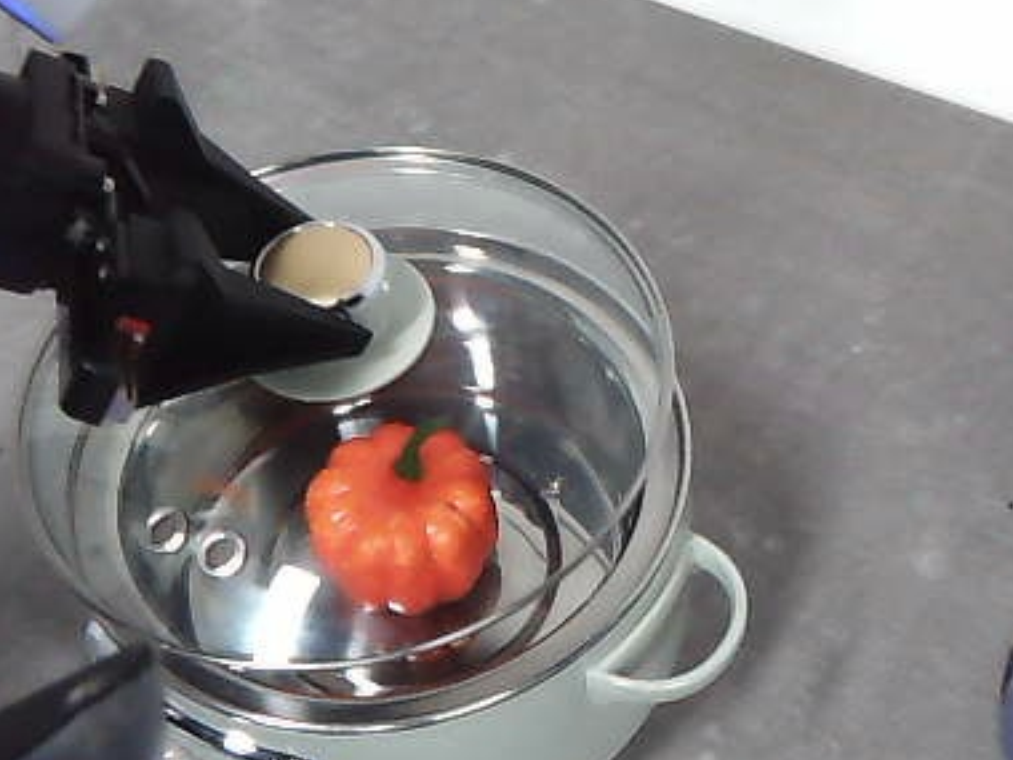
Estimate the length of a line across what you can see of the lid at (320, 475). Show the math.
Actual size ≈ 23.3 cm
Edge pixels: (140, 628), (611, 231)
Size in the image = √((611 − 140)² + (628 − 231)²) = 616 px
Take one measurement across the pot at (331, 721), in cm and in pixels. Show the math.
Actual size ≈ 23.1 cm
Edge pixels: (101, 639), (671, 360)
Size in the image = √((671 − 101)² + (639 − 360)²) = 635 px
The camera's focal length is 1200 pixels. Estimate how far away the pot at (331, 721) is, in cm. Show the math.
Distance from the camera = focal length × actual size ÷ size in the image = 1200 × 23.1 ÷ 635 = 43.7 cm
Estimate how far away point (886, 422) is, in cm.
63.5
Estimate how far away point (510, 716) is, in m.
0.409
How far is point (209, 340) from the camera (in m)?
0.391
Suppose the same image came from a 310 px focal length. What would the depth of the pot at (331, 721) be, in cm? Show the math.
Distance from the camera = focal length × actual size ÷ size in the image = 310 × 23.1 ÷ 635 = 11.3 cm
